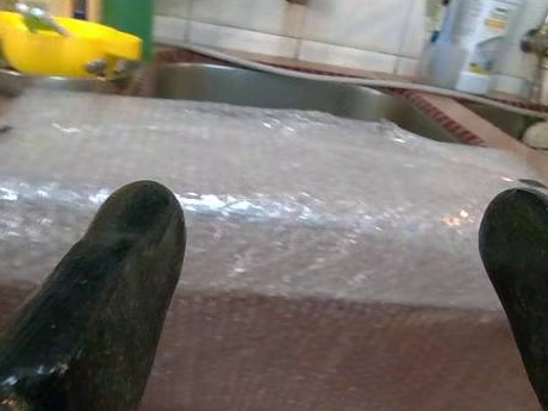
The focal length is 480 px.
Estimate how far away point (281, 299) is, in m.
0.336
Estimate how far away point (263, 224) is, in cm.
31.3
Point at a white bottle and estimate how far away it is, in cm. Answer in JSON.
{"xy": [492, 2], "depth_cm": 79.5}
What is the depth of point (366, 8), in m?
0.836
